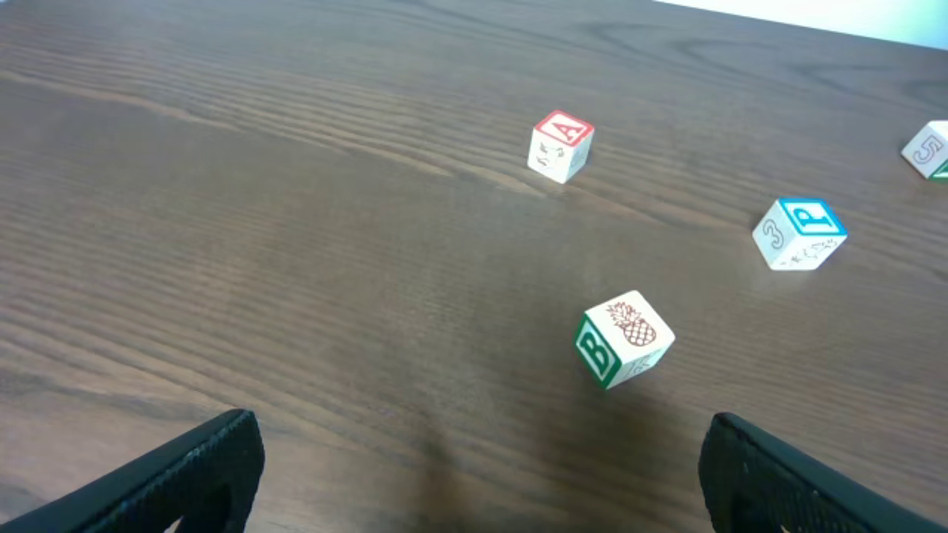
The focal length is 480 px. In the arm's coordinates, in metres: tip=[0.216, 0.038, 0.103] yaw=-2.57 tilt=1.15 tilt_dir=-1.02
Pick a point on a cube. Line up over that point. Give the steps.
Cube: pixel (624, 335)
Where the gripper would land: below the picture
Error right in the picture ≈ 0.071 m
Error up in the picture ≈ 0.078 m
Picture right, in the arm's axes = (cos(yaw), sin(yaw)) = (cos(-2.57), sin(-2.57)) = (-0.841, -0.541)
Picture up, in the arm's axes = (-sin(yaw), cos(yaw)) = (0.541, -0.841)
Move = error right * picture right + error up * picture up = 0.071 * (-0.841, -0.541) + 0.078 * (0.541, -0.841) = (-0.018, -0.104) m
Goal = tip + move = (0.216, 0.038) + (-0.018, -0.104) = (0.198, -0.066) m
Length of the move = sqrt((-0.018)^2 + (-0.104)^2) = 0.106 m
Lined up already (within 0.02 m)? 0.106 >= 0.02, so no
